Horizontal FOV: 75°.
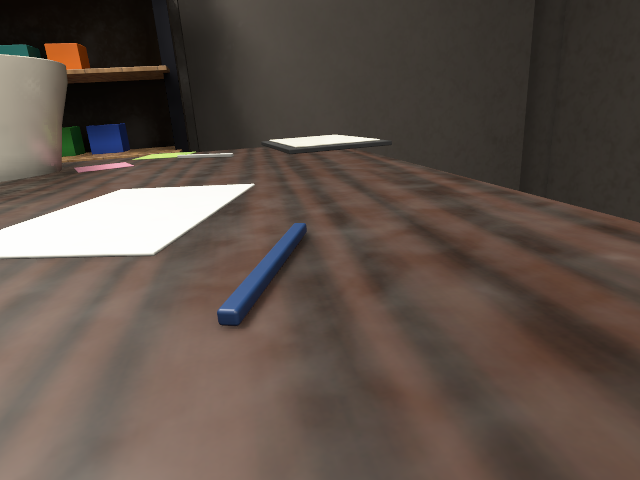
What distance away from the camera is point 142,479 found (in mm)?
104

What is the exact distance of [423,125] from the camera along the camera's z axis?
2765mm

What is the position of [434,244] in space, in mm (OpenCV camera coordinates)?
(73, 3, 264)

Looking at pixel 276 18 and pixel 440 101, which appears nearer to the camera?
pixel 276 18

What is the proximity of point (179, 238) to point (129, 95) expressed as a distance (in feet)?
6.855

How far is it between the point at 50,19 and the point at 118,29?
29.2cm

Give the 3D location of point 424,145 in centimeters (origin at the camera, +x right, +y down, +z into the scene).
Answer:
(70.7, -63.9, 280.6)

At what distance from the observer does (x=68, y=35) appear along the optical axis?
6.421ft

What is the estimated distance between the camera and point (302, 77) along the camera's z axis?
252.5 centimetres

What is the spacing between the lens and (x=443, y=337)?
0.521 feet

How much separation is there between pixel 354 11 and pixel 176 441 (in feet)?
9.087

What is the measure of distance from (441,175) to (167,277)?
376 mm

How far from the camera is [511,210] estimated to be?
0.332 metres

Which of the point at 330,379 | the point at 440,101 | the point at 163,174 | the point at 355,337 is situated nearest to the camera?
the point at 330,379

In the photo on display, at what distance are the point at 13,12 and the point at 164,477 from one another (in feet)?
8.190

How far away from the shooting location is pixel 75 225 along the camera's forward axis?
36.0 centimetres

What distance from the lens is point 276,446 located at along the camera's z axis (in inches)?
4.41

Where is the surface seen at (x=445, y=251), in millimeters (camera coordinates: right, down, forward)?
(76, 7, 250)

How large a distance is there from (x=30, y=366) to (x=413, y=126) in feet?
9.230

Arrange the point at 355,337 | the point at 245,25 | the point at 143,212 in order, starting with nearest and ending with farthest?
the point at 355,337
the point at 143,212
the point at 245,25

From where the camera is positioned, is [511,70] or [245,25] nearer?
[245,25]

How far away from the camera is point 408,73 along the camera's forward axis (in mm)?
2648

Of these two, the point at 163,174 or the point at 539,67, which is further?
the point at 539,67
